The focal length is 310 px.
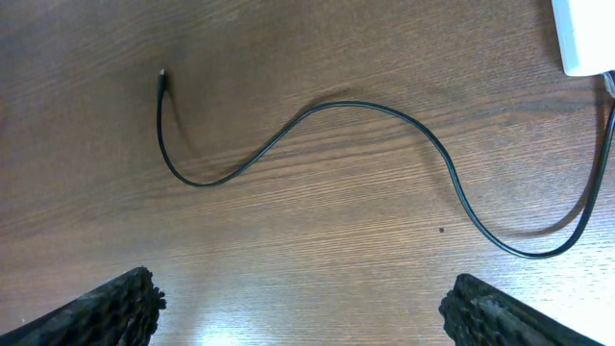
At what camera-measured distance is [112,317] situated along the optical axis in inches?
2.96

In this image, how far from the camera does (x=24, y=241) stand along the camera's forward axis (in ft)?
1.463

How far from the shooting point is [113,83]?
1.230 feet

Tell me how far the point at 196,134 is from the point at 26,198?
0.992 ft

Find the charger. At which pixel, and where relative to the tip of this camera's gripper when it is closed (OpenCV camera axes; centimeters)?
(335, 104), offset (2.9, -9.8, 19.7)

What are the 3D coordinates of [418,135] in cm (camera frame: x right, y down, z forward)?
(9.9, -3.2, 27.2)

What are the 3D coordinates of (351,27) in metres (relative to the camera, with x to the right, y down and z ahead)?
(0.042, -0.132, 0.284)

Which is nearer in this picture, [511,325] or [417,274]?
[511,325]

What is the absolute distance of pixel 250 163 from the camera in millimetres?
322

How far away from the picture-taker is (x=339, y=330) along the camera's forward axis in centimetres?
30.7

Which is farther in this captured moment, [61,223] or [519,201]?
[61,223]

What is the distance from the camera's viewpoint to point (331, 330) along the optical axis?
1.018 ft

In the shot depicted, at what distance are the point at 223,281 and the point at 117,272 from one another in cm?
15.6

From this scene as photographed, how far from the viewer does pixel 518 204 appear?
0.826 ft

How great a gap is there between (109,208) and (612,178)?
504 mm

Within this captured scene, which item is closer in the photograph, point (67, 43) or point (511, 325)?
point (511, 325)

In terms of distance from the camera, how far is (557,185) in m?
0.242

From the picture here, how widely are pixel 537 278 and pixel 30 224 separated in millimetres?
610
